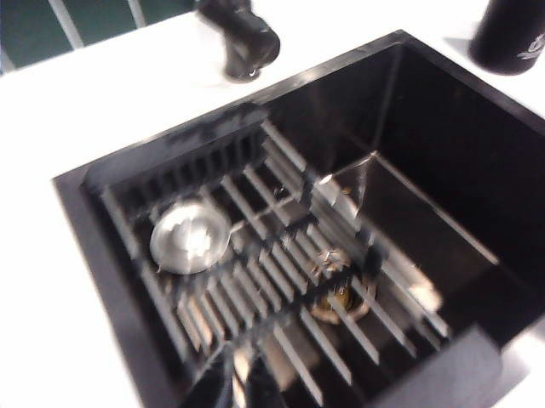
### Is the sink at (443, 161) more than 900 mm from where the picture was taken?
no

### Is the spot at (295, 137) more than 200 mm from where the picture was taken?
yes

### Is the spot at (392, 97) more than 840 mm from where the picture was taken?
no

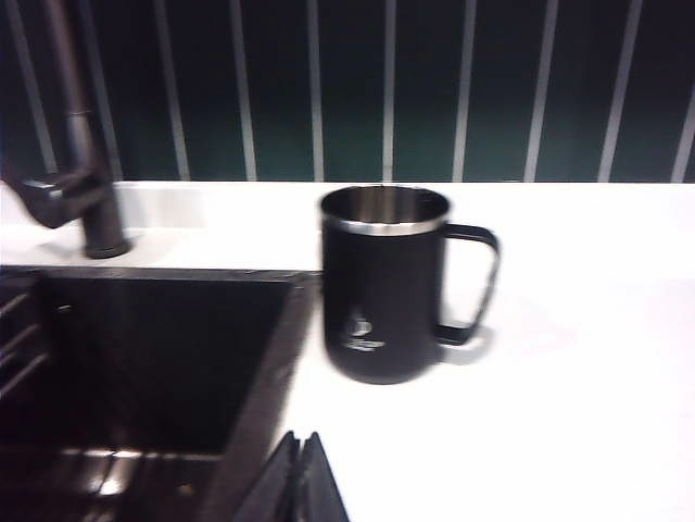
### Is the loop handle at (475, 285) more than 200 mm from where the picture was taken?
yes

### Is the small pale cup logo at (361, 332) more than 100 mm from where the picture was taken?
yes

### Is the spot at (419, 445) more than 400 mm from where the picture was taken?
no

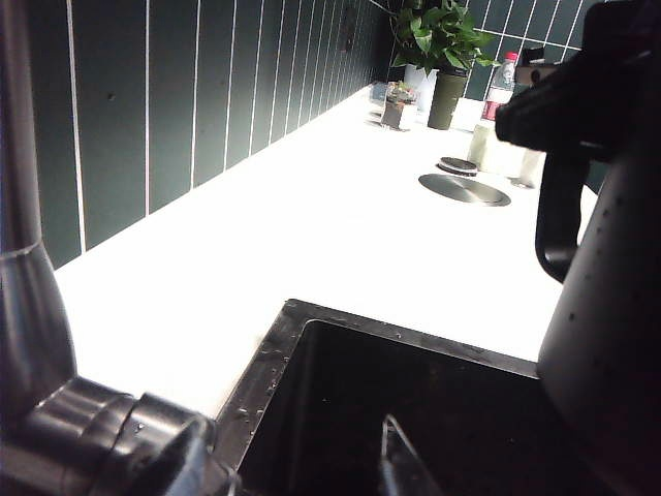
### Is the bench at (341, 228) more than 1100 mm from where the picture was taken?
no

### Is the spot at (222, 421) more than 200 mm from where the picture was taken?
yes

### Is the spot at (258, 137) more than 400 mm from where the picture was taken?
yes

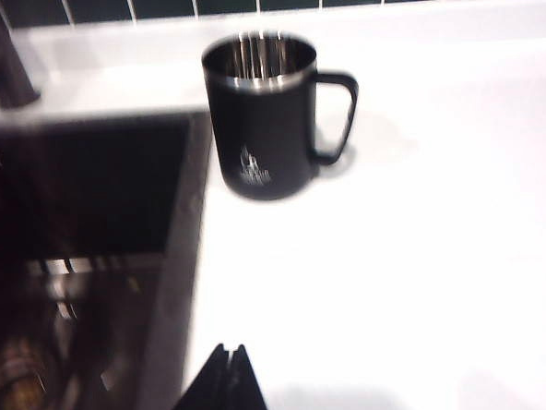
### Is the sink at (86, 190) more than 210 mm from where the picture was taken?
yes

### Is the mug at (267, 116) more than 500 mm from where the picture was taken?
no

### Is the spot at (403, 8) more than 1000 mm from where the picture was taken?
no

